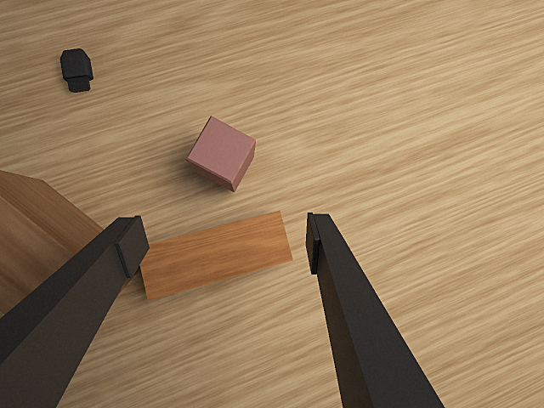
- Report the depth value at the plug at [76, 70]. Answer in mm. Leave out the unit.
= 208
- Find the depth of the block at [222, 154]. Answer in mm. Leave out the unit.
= 175
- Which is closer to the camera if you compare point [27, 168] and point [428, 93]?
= point [27, 168]
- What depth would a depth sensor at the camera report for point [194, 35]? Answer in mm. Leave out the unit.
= 228
